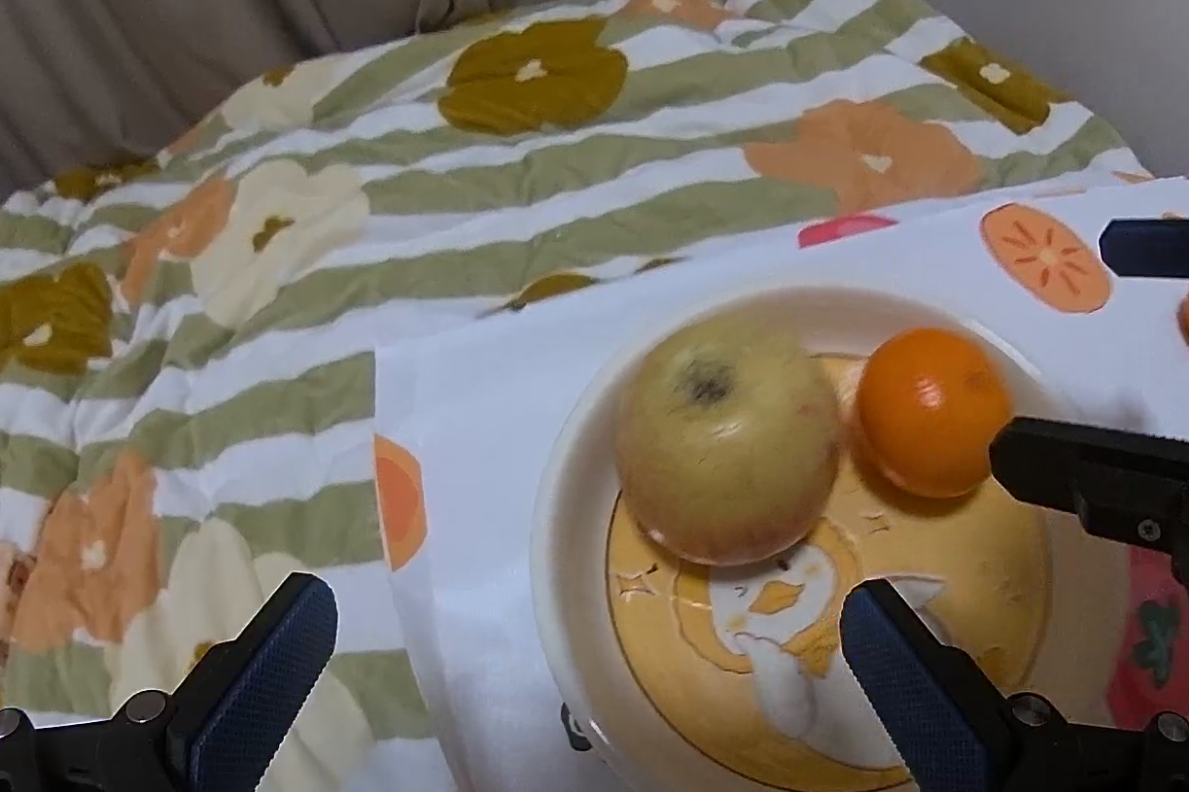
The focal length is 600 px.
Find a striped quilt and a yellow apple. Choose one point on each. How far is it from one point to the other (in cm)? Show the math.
Striped quilt: at (165, 329), depth ≈ 57.6 cm
Yellow apple: at (727, 413), depth ≈ 14.9 cm
Difference in the image plane ≈ 54.6 cm
Depth difference = 57.6 - 14.9 = 42.7 cm
Straight-line distance = √(difference in the image plane² + depth difference²) = √(54.6² + 42.7²) = 69.3 cm
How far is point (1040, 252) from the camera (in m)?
0.250
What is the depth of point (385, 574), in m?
0.417
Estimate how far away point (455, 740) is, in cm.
16.4
